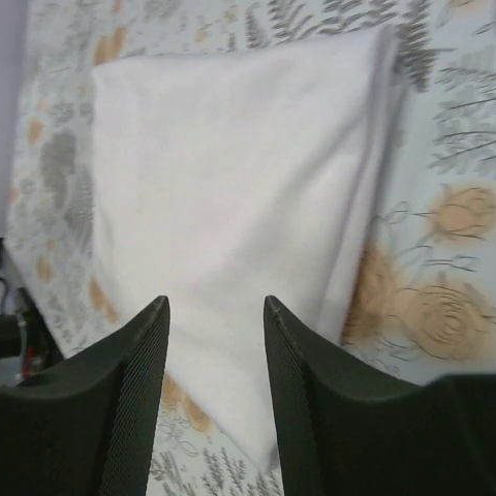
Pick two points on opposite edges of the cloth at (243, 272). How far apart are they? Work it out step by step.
Physical size: about 20.0 cm
Edges: (243, 53), (243, 451)
Size in pixels = 451 - 53 = 398 px
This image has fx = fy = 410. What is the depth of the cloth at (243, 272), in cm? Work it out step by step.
Depth = focal length * physical size / size in pixels = 410 * 20.0 / 398 = 20.6 cm
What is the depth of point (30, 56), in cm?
64.2
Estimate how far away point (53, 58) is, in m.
0.541
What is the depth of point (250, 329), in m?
0.201
